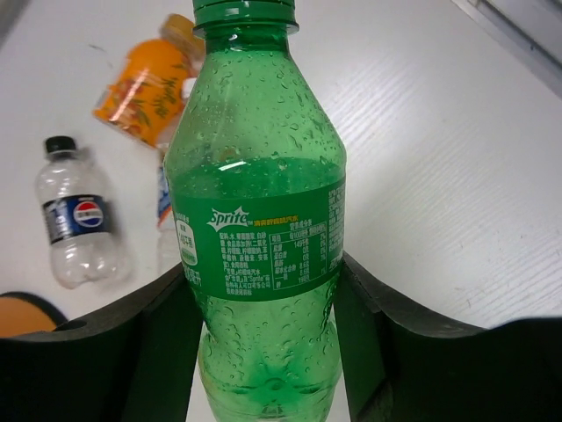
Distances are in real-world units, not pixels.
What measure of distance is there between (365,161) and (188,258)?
0.696ft

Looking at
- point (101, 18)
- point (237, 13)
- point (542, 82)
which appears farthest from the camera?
point (101, 18)

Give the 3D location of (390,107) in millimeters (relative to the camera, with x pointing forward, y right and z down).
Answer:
(284, 88, -87)

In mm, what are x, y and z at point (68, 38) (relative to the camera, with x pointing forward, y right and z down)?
(394, -247, -201)

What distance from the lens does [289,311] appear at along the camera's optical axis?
0.113 metres

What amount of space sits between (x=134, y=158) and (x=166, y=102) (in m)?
0.098

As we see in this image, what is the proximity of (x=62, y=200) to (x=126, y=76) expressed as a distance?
5.42 inches

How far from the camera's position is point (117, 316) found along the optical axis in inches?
3.19

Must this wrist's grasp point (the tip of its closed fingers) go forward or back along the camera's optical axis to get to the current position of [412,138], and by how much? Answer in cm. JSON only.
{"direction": "forward", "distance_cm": 13.0}

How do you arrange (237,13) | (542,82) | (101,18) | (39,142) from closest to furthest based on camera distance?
1. (237,13)
2. (542,82)
3. (101,18)
4. (39,142)

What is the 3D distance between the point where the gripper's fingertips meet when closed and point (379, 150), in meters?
0.177

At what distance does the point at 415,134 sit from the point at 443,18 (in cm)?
9.3

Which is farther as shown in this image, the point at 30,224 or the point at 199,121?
the point at 30,224

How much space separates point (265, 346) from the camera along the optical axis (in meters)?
0.118

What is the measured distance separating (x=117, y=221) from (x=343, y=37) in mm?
293

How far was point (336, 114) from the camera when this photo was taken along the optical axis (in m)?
0.298

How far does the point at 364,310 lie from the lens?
0.285 ft

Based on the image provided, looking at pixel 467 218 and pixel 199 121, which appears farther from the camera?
pixel 467 218

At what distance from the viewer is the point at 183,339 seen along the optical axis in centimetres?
11.0

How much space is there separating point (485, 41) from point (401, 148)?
9.9 cm

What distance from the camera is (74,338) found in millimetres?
61

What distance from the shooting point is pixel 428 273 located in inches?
10.91

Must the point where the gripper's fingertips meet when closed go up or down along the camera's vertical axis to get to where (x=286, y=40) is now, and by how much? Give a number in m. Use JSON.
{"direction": "up", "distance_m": 0.073}

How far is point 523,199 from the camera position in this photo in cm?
25.5

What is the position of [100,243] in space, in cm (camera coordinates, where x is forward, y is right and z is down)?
(34.2, -18.1, 3.0)

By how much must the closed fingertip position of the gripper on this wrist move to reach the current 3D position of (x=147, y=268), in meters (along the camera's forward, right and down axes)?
(0.216, -0.138, 0.039)

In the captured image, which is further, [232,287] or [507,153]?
[507,153]
